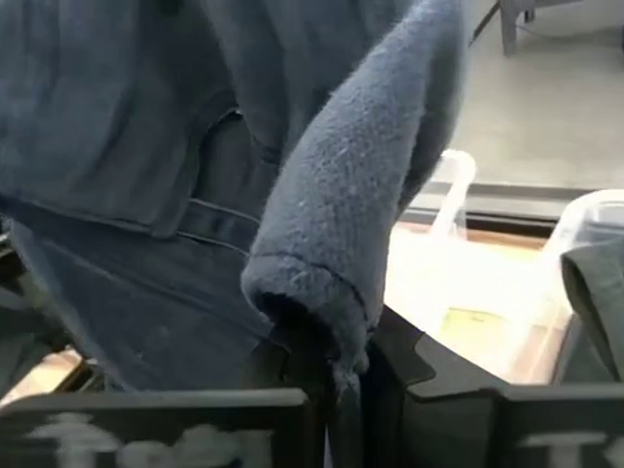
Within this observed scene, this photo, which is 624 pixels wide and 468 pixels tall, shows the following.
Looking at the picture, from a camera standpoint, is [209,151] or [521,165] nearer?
[209,151]

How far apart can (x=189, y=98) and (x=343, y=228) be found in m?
0.126

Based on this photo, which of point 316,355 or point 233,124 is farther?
point 233,124

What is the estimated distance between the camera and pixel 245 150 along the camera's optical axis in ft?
0.579

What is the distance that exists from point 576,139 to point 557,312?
2010 mm

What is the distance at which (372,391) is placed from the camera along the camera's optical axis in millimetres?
76

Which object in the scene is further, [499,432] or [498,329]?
[498,329]

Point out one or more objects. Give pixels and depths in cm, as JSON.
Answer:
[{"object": "blue hat", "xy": [321, 306], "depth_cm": 7.3}]

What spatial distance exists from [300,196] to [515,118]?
2.635 m

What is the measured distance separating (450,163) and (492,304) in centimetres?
16.8

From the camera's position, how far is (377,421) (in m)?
0.073

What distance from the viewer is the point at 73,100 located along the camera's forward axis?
0.540 ft

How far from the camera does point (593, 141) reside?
2.026 meters

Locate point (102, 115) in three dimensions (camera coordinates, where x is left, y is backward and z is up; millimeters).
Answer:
(84, -166, 47)

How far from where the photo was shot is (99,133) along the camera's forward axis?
6.53 inches

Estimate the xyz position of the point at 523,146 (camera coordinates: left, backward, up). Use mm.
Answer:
(-1072, -2175, 446)

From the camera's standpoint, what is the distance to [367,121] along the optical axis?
0.279 ft

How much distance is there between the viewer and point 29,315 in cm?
15.5
